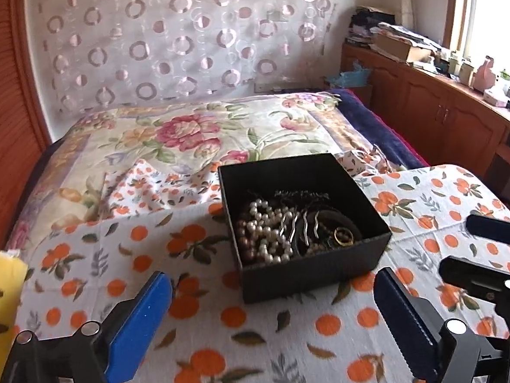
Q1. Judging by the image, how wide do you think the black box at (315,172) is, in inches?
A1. 5.4 in

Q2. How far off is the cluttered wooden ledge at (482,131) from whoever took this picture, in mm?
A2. 1004 mm

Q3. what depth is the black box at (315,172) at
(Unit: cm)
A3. 29.5 cm

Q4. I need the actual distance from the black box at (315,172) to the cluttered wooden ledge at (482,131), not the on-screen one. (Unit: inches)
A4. 49.7 in

